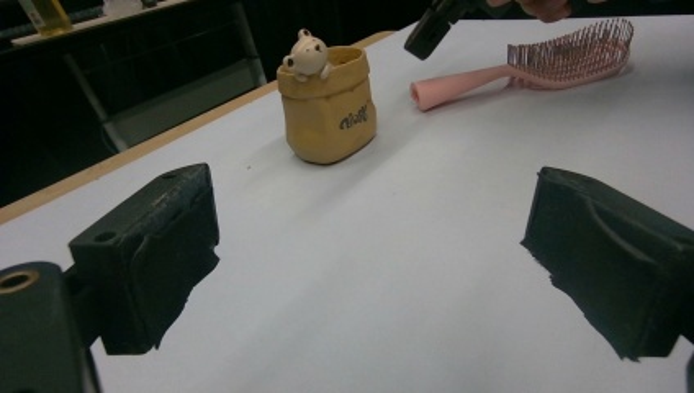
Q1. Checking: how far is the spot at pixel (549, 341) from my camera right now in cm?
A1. 15.7

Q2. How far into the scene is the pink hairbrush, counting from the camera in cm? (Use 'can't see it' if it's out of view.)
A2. 36.0

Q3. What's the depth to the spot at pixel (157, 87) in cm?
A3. 161.2

